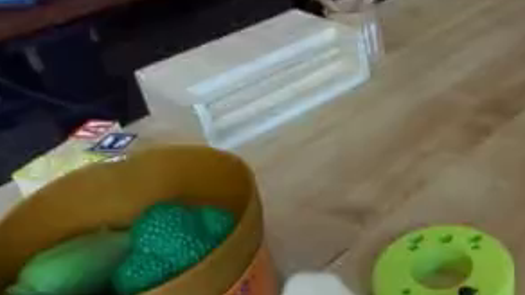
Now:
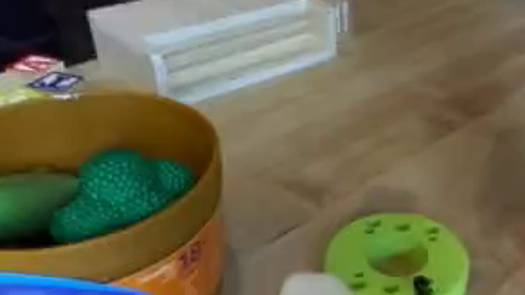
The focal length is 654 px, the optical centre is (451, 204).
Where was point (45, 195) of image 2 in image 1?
[107, 253]
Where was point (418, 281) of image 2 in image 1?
[463, 291]
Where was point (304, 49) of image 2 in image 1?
[338, 76]
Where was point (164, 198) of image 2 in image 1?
[209, 244]
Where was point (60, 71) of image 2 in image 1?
[116, 131]
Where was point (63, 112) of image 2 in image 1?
[115, 174]
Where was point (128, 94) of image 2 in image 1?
[170, 148]
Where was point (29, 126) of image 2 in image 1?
[87, 191]
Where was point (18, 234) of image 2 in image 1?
[86, 293]
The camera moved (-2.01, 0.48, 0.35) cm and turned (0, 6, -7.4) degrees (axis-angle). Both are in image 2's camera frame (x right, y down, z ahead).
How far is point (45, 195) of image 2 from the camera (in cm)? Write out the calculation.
Same point in image 1: (107, 253)
Lens distortion: small
With the camera's turn undone = (107, 253) rotated by (0, -6, 7.4) degrees = (10, 204)
Shift in x = 10 − 45 = -35 px
Pixels from centre = 10 − 451 = -441 px
Depth = (focal length × move right − pixels from centre × move ahead) / shift = (654 × (-2.01) − (-441) × 0.35) / (-35) = (-1314.54 − (-154.35)) / (-35) = -1160.19 / (-35) = 33.1 cm
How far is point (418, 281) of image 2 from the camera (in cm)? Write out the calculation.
Same point in image 1: (463, 291)
Lens distortion: small
With the camera's turn undone = (463, 291) rotated by (0, -6, 7.4) degrees = (383, 288)
Shift in x = 383 − 418 = -35 px
Pixels from centre = 383 − 451 = -68 px
Depth = (focal length × move right − pixels from centre × move ahead) / shift = (654 × (-2.01) − (-68) × 0.35) / (-35) = (-1314.54 − (-23.8)) / (-35) = -1290.74 / (-35) = 36.9 cm
